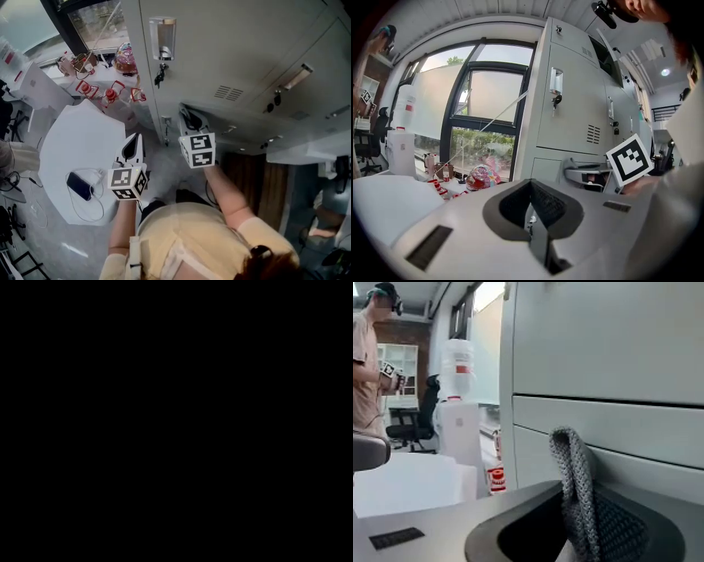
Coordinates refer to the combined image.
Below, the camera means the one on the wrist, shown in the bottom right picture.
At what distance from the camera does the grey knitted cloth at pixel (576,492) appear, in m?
0.092 m
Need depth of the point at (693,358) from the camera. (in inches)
2.0 in
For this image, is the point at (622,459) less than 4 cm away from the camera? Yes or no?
no
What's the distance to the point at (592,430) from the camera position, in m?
0.104 m
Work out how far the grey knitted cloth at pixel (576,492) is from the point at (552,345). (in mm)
103 mm
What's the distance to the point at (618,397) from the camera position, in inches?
3.4 in
